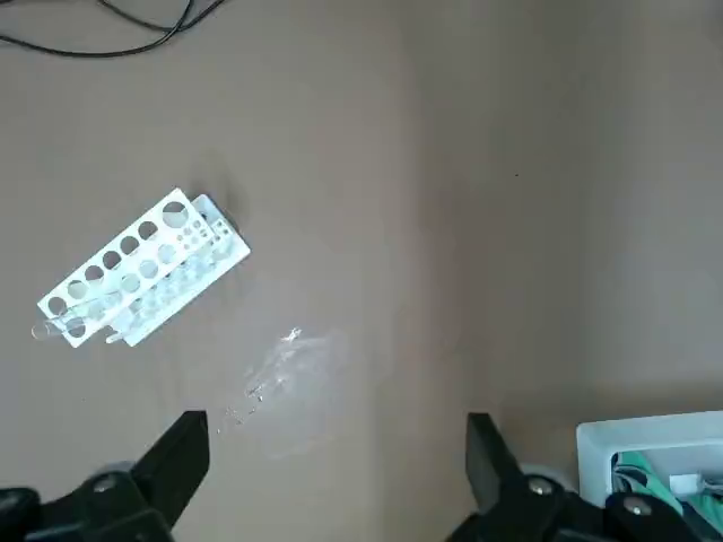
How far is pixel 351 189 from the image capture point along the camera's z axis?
589mm

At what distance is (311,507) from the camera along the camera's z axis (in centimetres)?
64.7

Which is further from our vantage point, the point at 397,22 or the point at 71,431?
the point at 71,431

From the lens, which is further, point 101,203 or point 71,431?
point 71,431

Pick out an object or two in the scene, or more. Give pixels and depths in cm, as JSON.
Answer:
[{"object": "test tube rack", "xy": [139, 271], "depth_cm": 50.3}]

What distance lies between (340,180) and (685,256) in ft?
1.595

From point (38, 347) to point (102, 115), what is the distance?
0.336 meters

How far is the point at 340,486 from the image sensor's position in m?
0.643

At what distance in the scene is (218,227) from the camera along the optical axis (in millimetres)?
575

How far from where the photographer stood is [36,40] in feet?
1.861

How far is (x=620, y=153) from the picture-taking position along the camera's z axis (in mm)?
583

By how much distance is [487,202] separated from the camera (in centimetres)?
59.2

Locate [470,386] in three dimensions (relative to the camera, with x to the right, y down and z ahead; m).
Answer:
(0.152, 0.156, 0.624)

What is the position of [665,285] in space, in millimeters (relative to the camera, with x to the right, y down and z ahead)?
(421, 11, 605)

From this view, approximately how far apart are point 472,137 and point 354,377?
367 millimetres

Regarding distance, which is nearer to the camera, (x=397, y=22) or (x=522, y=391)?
(x=397, y=22)

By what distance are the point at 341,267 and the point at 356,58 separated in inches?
10.83

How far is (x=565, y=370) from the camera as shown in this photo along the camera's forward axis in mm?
620
